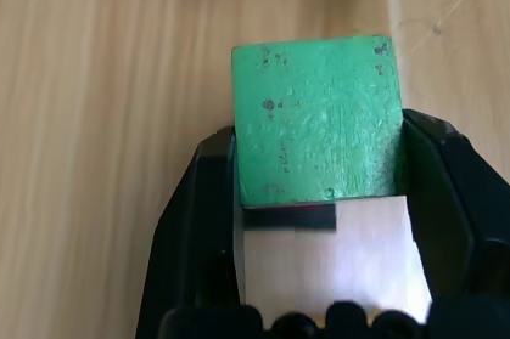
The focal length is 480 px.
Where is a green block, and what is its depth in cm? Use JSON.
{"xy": [317, 102], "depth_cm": 12.0}
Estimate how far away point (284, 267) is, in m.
0.222
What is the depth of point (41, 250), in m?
0.225
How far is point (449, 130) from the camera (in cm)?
10.9
